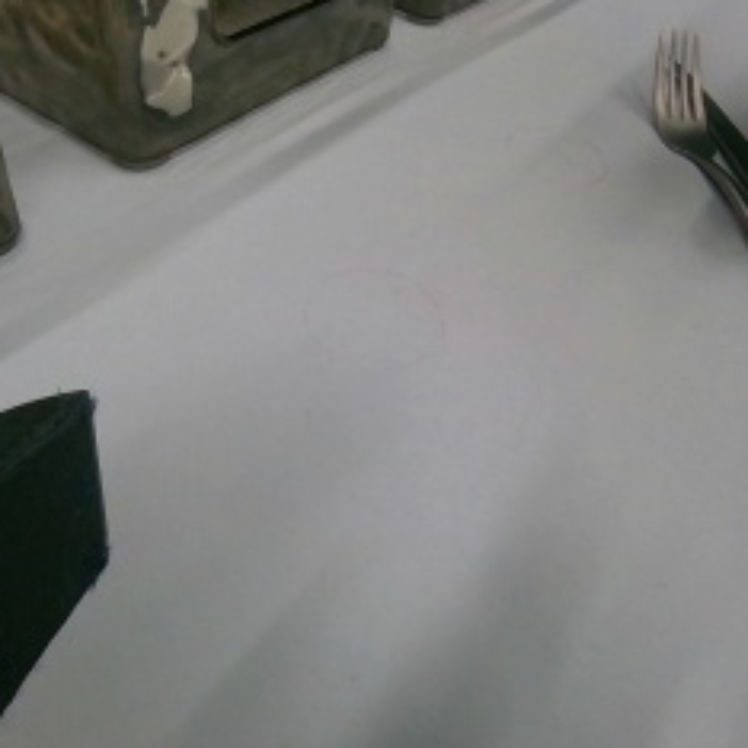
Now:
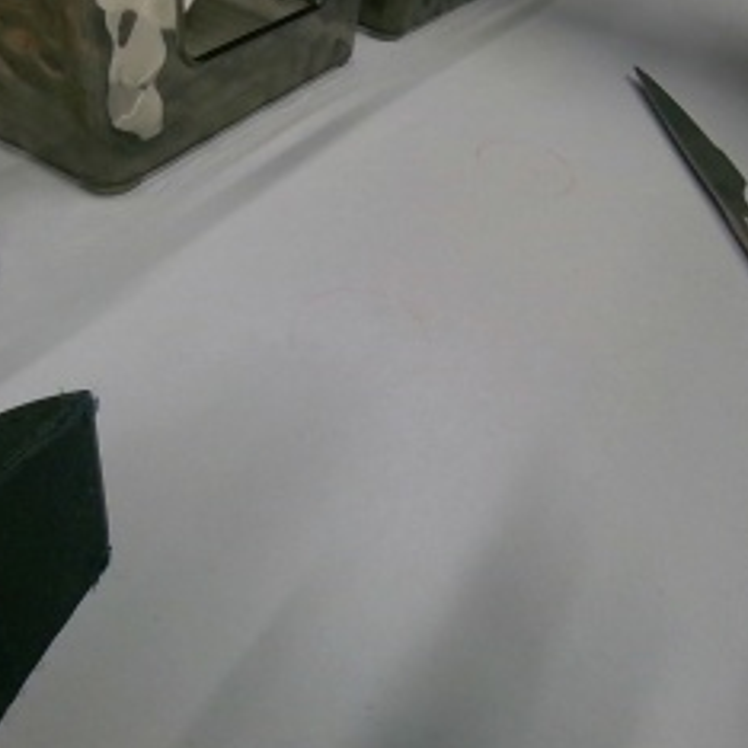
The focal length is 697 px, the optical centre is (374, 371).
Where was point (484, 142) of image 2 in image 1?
[515, 130]
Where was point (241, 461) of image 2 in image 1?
[248, 434]
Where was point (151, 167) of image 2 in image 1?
[180, 145]
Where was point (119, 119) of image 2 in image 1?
[151, 97]
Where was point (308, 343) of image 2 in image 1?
[323, 322]
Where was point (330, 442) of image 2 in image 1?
[337, 420]
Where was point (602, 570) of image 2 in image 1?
[602, 561]
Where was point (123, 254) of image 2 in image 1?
[147, 228]
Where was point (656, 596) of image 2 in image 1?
[656, 590]
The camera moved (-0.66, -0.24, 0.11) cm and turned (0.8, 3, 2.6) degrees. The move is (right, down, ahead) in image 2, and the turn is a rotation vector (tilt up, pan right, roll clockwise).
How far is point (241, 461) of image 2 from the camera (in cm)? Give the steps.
Same point in image 1: (248, 434)
Lens distortion: small
Without the rotation = (248, 434) rotated by (-0.8, -3, -2.6) degrees = (213, 451)
Shift in x = 213 - 241 = -28 px
Pixels from centre = 213 - 374 = -161 px
Depth = (focal length * move right - pixels from centre * move ahead) / shift = (697 * (-0.66) - (-161) * 0.11) / (-28) = (-460.02 - (-17.71)) / (-28) = -442.31 / (-28) = 15.8 cm
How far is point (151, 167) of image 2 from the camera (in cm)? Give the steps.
Same point in image 1: (180, 145)
Lens distortion: small
Without the rotation = (180, 145) rotated by (-0.8, -3, -2.6) degrees = (131, 162)
Shift in x = 131 - 151 = -20 px
Pixels from centre = 131 - 374 = -243 px
Depth = (focal length * move right - pixels from centre * move ahead) / shift = (697 * (-0.66) - (-243) * 0.11) / (-20) = (-460.02 - (-26.73)) / (-20) = -433.29 / (-20) = 21.7 cm
